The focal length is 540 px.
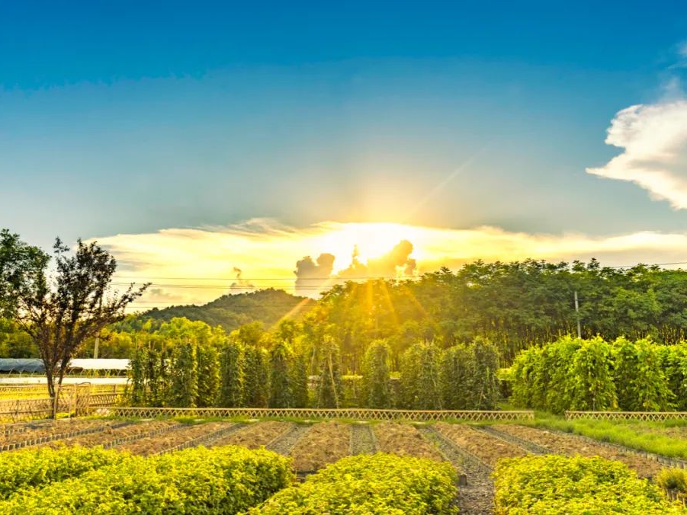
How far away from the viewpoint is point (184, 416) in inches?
995

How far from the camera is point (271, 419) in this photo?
2533cm

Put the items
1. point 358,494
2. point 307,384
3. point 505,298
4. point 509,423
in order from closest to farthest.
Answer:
1. point 358,494
2. point 509,423
3. point 307,384
4. point 505,298

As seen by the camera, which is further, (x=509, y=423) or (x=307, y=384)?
(x=307, y=384)

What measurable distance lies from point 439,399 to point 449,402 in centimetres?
65

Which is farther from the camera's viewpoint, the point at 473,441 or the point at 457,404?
the point at 457,404

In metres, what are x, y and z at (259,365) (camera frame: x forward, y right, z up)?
(28.24, -4.41, -5.67)

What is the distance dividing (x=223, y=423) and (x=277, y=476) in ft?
45.8

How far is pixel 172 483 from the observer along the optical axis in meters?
7.96

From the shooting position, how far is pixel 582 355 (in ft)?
83.4

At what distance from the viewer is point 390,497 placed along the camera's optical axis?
7.26m

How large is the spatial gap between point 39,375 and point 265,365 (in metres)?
39.6

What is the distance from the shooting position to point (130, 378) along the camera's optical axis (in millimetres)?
27951

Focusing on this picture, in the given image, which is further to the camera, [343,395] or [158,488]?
[343,395]

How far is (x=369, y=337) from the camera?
5999 cm

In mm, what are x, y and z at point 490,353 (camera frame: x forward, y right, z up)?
(27009, 7201, -4711)

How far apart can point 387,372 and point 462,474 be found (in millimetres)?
14957

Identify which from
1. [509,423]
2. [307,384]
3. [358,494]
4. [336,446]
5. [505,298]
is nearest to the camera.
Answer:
[358,494]

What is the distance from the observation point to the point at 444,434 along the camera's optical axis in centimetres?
2020

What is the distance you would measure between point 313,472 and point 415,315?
50.4 m

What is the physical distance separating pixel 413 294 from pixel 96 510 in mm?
58716

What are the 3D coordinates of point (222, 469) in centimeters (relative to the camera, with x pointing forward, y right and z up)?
(904, -205, -358)

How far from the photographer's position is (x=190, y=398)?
88.2ft
